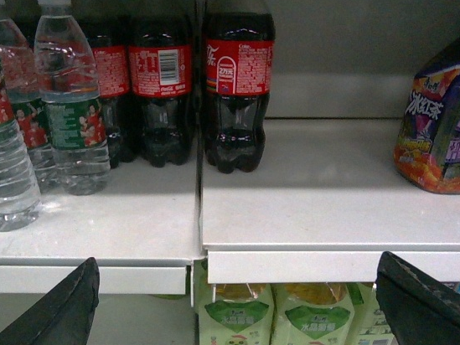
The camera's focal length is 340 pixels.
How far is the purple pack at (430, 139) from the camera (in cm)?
38.9
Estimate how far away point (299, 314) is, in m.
0.396
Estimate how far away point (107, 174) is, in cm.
42.4
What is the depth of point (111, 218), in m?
0.371
